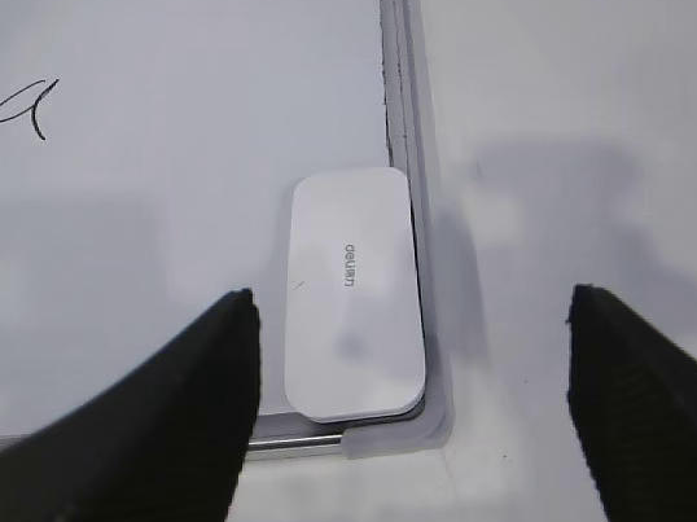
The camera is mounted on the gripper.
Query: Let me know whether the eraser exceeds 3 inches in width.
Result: Nope.
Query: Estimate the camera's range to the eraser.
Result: 11 inches.
